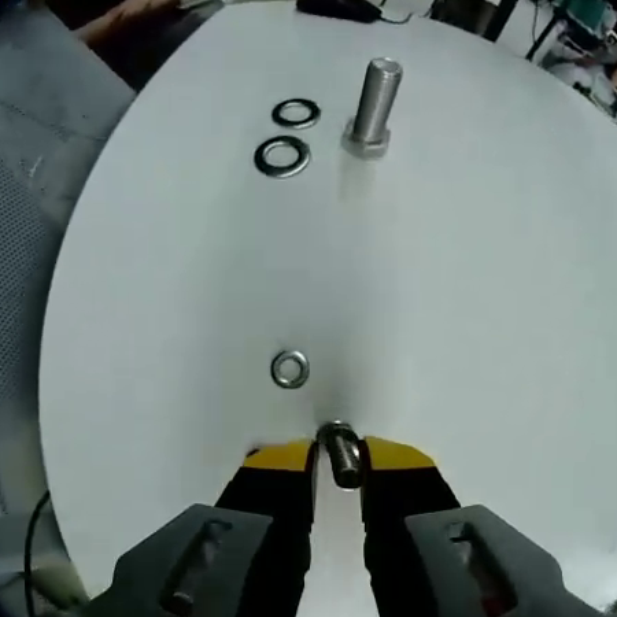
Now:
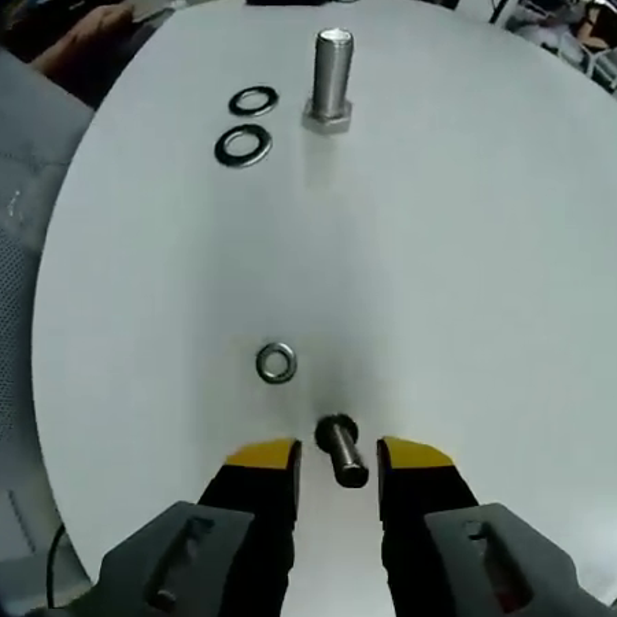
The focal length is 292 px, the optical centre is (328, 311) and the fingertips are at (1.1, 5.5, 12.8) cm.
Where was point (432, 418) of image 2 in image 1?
[426, 431]
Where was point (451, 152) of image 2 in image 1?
[477, 189]
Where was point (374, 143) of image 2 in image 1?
[408, 170]
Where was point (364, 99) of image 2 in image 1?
[401, 122]
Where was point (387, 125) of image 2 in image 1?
[421, 156]
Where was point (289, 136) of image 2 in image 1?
[328, 154]
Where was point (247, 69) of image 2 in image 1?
[293, 80]
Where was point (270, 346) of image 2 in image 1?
[285, 353]
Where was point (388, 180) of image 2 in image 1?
[415, 210]
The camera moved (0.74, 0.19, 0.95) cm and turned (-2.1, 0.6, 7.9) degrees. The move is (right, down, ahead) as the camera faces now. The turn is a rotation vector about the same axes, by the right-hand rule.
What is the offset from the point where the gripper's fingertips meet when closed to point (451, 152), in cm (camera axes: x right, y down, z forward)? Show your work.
Same point in image 1: (477, 189)
Lens distortion: too large to triangulate
Depth by eye ≈ 16.2 cm
Right of the camera ≈ 8.3 cm
Down from the camera ≈ -10.7 cm
From the fingertips = (right, down, depth) − fingertips = (8.3, -10.7, 16.2) − (1.1, 5.5, 12.8) = (7.2, -16.2, 3.4) cm
If I closed now, would that point be between the fingertips? no
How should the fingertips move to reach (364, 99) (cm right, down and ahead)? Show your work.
Same point in image 1: (401, 122)
Lens distortion: too large to triangulate
Depth by eye ≈ 16.6 cm
Right of the camera ≈ 2.5 cm
Down from the camera ≈ -15.1 cm
From the fingertips = (right, down, depth) − fingertips = (2.5, -15.1, 16.6) − (1.1, 5.5, 12.8) = (1.4, -20.6, 3.8) cm
If I closed now, would that point be between the fingertips? no
